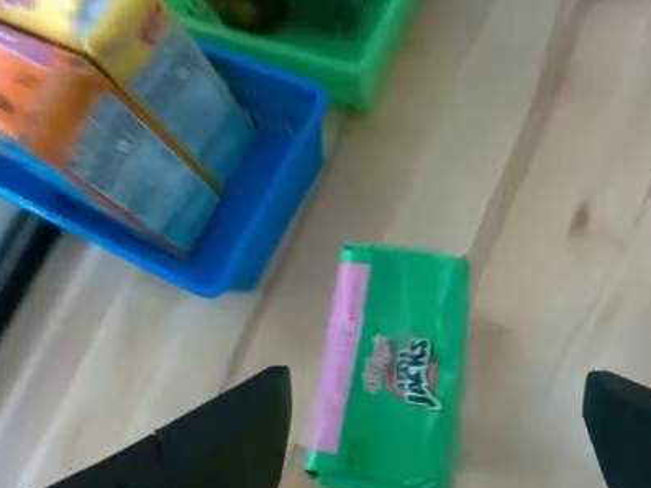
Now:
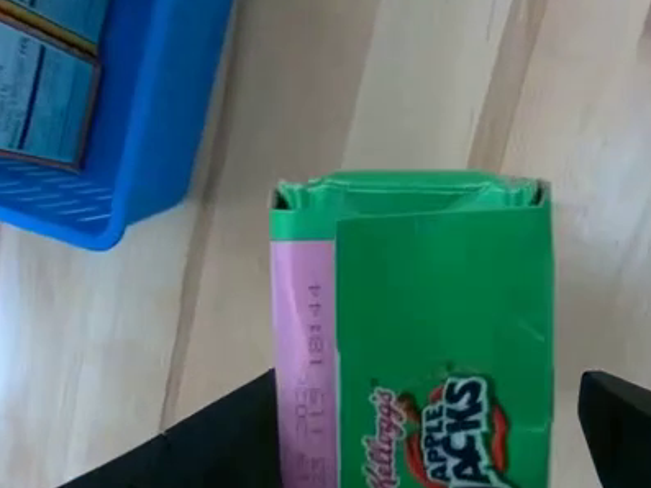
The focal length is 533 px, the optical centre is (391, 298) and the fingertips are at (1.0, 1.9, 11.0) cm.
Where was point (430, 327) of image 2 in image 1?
[403, 309]
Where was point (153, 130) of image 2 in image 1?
[257, 234]
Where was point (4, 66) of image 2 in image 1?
[179, 187]
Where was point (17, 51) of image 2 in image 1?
[188, 182]
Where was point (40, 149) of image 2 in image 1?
[175, 239]
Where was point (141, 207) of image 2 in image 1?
[237, 278]
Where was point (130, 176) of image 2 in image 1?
[239, 253]
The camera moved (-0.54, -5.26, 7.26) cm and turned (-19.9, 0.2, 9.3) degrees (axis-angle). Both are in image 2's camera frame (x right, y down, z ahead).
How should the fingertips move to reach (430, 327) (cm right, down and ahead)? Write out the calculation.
Same point in image 1: (403, 309)
Lens distortion: small
Corrected for the turn = (403, 309) rotated by (19.9, -0.2, -9.3) degrees = (388, 116)
Shift in y = 116 - 327 = -211 px
Pixels from centre = 116 - 298 = -182 px
Depth = (focal length * move down - pixels from centre * move ahead) / shift = (533 * (-5.26) - (-182) * 7.26) / (-211) = (-2803.58 - (-1321.32)) / (-211) = -1482.26 / (-211) = 7.0 cm
Right of the camera = (x - centre x) * depth / focal length = (430 - 391) * 7.0 / 533 = 0.5 cm
Down from the camera = (y - centre y) * depth / focal length = (327 - 298) * 7.0 / 533 = 0.4 cm
From the fingertips = (right, down, depth) - fingertips = (0.5, 0.4, 7.0) - (1.0, 1.9, 11.0) = (-0.5, -1.5, -4.0) cm
Between the fingers? no
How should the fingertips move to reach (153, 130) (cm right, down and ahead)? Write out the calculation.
Same point in image 1: (257, 234)
Lens distortion: small
Corrected for the turn = (257, 234) rotated by (19.9, -0.2, -9.3) degrees = (215, 57)
Shift in y = 57 - 130 = -73 px
Pixels from centre = 57 - 298 = -241 px
Depth = (focal length * move down - pixels from centre * move ahead) / shift = (533 * (-5.26) - (-241) * 7.26) / (-73) = (-2803.58 - (-1749.66)) / (-73) = -1053.92 / (-73) = 14.4 cm
Right of the camera = (x - centre x) * depth / focal length = (153 - 391) * 14.4 / 533 = -6.4 cm
Down from the camera = (y - centre y) * depth / focal length = (130 - 298) * 14.4 / 533 = -4.5 cm
From the fingertips = (right, down, depth) - fingertips = (-6.4, -4.5, 14.4) - (1.0, 1.9, 11.0) = (-7.4, -6.4, 3.4) cm
Between the fingers? no
